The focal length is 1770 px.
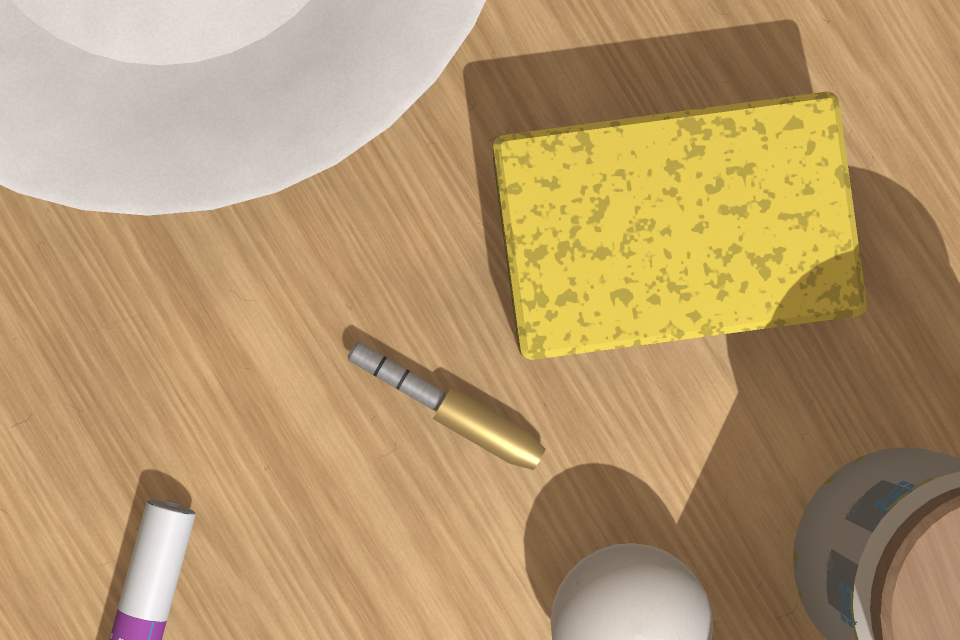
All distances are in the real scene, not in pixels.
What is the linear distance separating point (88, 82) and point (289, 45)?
58 mm

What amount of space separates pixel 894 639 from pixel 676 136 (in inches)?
5.92

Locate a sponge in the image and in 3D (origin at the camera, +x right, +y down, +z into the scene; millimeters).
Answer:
(679,225), at (54, -26, 479)

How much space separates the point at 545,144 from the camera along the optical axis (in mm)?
479

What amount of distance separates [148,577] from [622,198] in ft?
0.56

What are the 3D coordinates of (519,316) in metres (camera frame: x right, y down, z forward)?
(0.011, -0.001, 0.480)

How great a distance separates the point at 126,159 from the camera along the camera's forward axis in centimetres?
49.3

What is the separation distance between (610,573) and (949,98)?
17.0cm

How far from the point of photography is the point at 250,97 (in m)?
0.50

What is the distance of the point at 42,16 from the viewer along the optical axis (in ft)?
1.66

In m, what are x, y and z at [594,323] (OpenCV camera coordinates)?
(0.031, 0.001, 0.478)

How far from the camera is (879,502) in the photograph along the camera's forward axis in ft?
1.43

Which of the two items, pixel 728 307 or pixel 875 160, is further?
pixel 875 160

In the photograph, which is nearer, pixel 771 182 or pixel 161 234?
pixel 771 182

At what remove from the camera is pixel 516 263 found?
18.84 inches

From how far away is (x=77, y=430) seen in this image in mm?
510

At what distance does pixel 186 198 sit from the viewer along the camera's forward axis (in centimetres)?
48.7

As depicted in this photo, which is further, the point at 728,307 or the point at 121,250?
the point at 121,250
